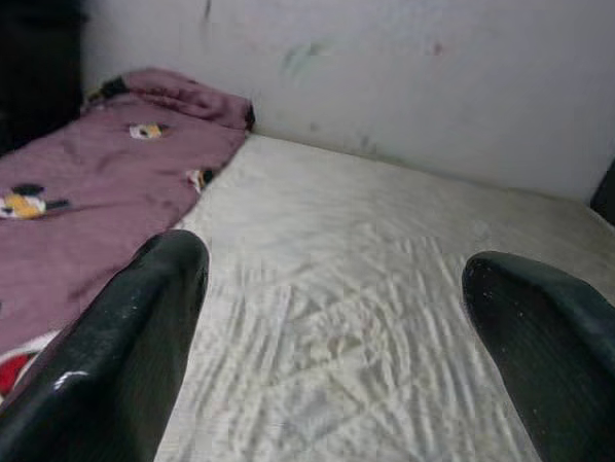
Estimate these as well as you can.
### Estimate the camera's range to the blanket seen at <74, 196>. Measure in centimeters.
82.3

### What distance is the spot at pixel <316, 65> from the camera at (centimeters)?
133.1

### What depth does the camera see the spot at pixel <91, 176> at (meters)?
0.900

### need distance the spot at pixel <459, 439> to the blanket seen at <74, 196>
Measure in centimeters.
78.6

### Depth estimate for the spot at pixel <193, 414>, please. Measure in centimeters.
48.5

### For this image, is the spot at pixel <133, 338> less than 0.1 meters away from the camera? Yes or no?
Yes

